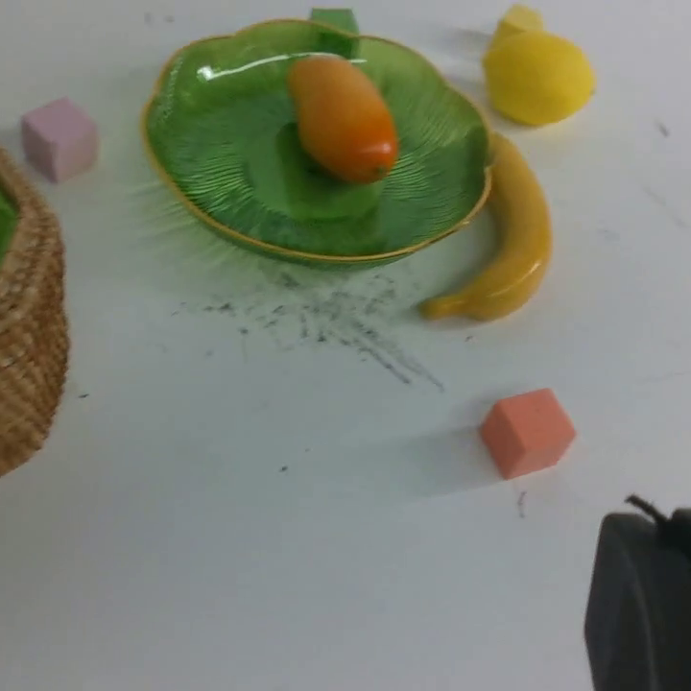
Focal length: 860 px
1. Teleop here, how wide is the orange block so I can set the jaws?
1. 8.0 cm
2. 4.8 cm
2. 4.8 cm
